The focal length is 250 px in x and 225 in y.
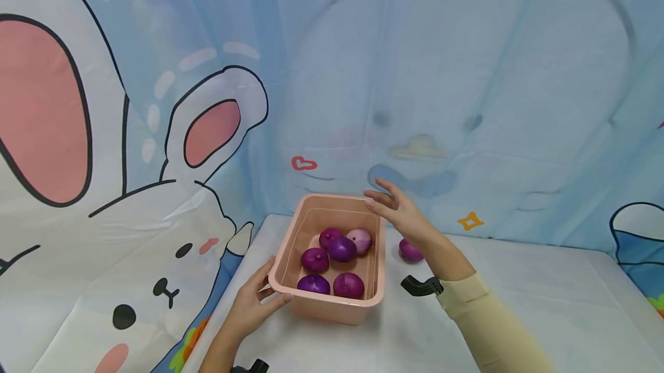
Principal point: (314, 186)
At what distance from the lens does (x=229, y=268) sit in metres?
0.708

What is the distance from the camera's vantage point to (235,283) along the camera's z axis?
0.711 metres

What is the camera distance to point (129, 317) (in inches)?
15.58

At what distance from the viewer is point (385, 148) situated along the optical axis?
588 millimetres

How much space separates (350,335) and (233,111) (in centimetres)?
61.5

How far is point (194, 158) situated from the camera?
1.638 ft

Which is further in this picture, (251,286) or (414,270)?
(414,270)

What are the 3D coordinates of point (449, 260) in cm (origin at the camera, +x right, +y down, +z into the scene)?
(21.6, 13.2, 40.7)

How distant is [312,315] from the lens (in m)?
0.605

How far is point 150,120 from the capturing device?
1.316 feet

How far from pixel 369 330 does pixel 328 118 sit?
545 mm

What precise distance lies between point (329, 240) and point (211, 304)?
35.0 centimetres

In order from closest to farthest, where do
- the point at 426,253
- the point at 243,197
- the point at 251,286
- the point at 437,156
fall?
the point at 426,253, the point at 251,286, the point at 437,156, the point at 243,197

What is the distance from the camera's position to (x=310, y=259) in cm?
67.8

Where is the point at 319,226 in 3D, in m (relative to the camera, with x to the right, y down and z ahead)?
(0.016, 0.140, 0.799)

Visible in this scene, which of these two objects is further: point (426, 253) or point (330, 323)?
point (330, 323)

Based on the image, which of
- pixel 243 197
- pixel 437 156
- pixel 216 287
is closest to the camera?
pixel 437 156

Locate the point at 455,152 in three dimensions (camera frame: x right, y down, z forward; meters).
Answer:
(0.312, -0.085, 0.562)

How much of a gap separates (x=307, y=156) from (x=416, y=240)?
0.354 meters

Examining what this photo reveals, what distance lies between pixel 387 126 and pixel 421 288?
0.358 meters

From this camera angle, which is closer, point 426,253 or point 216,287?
point 426,253

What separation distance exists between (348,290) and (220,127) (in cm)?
49.2

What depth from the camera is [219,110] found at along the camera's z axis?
53.2cm
